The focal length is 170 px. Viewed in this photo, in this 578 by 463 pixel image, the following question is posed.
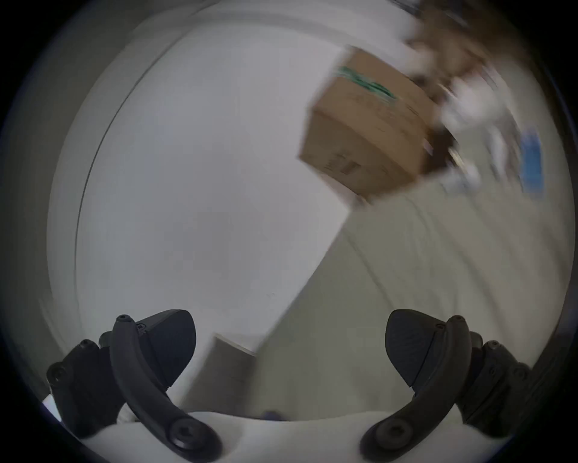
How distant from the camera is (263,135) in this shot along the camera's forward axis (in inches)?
41.78

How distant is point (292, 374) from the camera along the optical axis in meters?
0.569

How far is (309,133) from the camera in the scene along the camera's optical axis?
2.397 ft

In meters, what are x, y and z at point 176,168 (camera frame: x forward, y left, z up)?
(1.053, 0.851, 0.479)

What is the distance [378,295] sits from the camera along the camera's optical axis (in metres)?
0.479

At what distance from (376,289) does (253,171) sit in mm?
989

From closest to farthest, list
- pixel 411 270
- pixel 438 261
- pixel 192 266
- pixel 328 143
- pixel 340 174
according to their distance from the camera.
pixel 438 261
pixel 411 270
pixel 328 143
pixel 340 174
pixel 192 266

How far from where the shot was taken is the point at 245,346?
122.3cm

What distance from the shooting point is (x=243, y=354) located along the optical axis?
3.619 ft

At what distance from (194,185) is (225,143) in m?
0.377

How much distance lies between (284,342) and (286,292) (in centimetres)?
38.2

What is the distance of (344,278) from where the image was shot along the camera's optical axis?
0.747 meters

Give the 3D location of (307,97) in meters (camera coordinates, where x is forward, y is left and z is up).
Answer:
(1.036, -0.141, 1.021)

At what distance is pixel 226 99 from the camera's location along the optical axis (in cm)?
100.7

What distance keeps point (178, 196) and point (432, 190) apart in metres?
1.466

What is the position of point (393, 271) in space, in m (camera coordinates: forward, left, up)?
(0.474, -0.337, -0.126)

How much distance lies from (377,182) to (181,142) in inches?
54.40

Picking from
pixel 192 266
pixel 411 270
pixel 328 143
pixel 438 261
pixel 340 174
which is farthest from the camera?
pixel 192 266

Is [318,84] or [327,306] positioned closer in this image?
[327,306]

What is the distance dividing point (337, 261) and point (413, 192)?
534 mm

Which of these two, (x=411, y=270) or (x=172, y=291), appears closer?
(x=411, y=270)

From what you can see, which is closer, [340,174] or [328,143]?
[328,143]

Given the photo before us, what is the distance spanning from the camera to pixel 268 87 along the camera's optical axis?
101.1 centimetres
